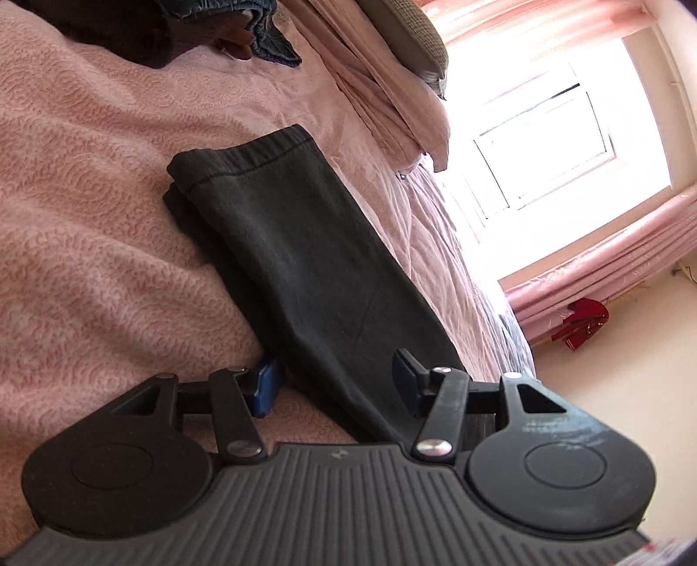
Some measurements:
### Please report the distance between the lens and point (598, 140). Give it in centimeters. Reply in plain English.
From the lens, point (598, 140) is about 208.0 cm away.

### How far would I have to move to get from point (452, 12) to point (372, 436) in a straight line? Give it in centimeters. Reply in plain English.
As the crow flies, point (452, 12) to point (372, 436) is 204.3 cm.

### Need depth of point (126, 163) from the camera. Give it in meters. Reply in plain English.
The camera sees point (126, 163) at a depth of 0.116 m.

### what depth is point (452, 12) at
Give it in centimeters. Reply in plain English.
The distance from the camera to point (452, 12) is 129.9 cm.

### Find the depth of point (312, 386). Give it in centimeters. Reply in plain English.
The distance between the lens and point (312, 386) is 14.7 cm.

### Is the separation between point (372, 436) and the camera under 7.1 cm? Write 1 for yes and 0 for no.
0

